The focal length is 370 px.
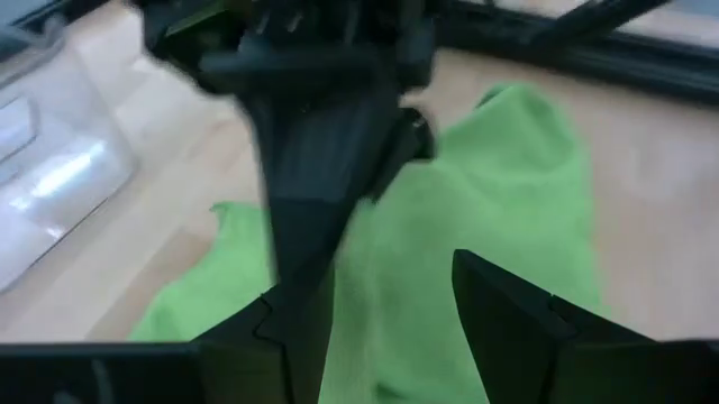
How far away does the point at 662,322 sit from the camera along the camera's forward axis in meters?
0.212

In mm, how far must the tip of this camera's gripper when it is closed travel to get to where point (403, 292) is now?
103

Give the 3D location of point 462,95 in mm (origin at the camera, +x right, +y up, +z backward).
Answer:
(93, 102, -337)

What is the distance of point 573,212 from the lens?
0.792 ft

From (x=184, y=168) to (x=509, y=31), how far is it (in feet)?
1.083

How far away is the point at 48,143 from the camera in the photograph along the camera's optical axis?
0.708 ft

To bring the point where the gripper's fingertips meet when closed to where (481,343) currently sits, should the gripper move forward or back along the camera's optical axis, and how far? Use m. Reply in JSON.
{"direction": "back", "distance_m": 0.023}

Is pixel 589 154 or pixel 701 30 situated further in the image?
pixel 701 30

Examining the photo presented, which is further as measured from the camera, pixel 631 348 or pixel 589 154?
pixel 589 154

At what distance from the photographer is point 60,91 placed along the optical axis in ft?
0.687

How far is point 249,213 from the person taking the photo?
23.5 cm

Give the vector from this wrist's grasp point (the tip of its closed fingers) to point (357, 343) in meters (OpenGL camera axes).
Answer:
(-0.012, -0.053, -0.078)

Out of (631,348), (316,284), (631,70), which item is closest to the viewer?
(631,348)

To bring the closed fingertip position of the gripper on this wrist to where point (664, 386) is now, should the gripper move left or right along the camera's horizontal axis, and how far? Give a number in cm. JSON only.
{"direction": "right", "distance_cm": 2.4}

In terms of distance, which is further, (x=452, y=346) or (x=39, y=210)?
(x=39, y=210)

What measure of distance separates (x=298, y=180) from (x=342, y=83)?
3.2cm

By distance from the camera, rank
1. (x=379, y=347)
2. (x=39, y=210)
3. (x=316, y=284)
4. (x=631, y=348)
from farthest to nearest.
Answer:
1. (x=39, y=210)
2. (x=379, y=347)
3. (x=316, y=284)
4. (x=631, y=348)

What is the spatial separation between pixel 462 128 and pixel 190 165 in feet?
0.704

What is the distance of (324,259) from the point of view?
0.098m

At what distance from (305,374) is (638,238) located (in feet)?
0.871

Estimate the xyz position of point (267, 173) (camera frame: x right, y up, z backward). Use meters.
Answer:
(-0.030, 0.010, -0.117)

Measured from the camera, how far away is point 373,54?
98 millimetres

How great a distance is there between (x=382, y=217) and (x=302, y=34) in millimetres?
156

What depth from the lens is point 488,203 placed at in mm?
246

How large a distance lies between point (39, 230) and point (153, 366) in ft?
0.899

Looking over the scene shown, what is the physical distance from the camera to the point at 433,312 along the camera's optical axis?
0.654ft

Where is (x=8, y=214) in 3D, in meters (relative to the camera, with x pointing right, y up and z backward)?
(-0.208, -0.006, -0.212)
